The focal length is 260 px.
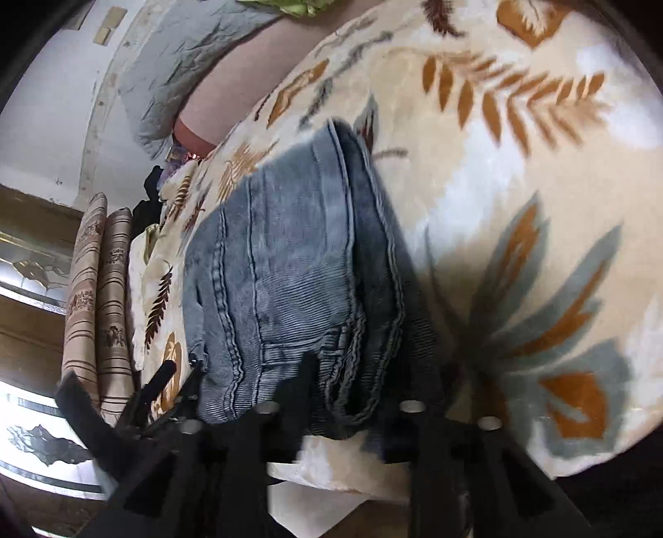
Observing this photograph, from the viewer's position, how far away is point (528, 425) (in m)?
0.08

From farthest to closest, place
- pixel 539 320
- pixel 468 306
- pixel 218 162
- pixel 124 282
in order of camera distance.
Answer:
pixel 124 282, pixel 218 162, pixel 468 306, pixel 539 320

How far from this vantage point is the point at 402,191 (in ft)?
0.48

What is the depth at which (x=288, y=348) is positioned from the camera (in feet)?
0.43

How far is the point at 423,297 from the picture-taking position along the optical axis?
124 millimetres

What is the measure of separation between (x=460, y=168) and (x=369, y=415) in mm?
137

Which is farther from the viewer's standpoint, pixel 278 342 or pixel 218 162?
pixel 218 162

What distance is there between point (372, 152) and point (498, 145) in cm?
9.6

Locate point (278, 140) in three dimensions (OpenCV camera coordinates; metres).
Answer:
(-0.077, -0.201, 0.291)

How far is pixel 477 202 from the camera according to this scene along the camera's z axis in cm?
11.1

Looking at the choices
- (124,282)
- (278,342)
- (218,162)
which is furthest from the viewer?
(124,282)

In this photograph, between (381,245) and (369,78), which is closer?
(381,245)

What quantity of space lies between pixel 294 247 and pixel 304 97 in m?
0.29

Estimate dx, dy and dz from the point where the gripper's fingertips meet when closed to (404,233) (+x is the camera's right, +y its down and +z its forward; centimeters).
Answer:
(3.8, -6.9, 1.0)

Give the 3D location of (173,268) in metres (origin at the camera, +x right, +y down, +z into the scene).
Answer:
(-0.338, -0.047, 0.454)

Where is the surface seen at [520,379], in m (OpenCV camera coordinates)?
(0.081, 0.039, 0.087)

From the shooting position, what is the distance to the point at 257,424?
0.07 m

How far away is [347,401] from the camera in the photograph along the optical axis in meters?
0.11

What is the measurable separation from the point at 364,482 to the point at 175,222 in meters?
0.69

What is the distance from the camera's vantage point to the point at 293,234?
0.463 feet

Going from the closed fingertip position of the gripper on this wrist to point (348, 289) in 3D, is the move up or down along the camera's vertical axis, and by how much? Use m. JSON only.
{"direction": "up", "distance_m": 0.038}

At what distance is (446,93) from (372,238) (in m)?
0.12

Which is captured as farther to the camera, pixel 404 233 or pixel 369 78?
pixel 369 78

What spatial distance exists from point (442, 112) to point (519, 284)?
11.8cm

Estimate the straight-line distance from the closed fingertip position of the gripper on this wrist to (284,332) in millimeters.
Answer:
33

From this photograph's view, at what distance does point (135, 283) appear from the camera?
0.60 meters

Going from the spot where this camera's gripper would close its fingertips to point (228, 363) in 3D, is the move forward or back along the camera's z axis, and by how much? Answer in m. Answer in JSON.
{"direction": "forward", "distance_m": 0.032}
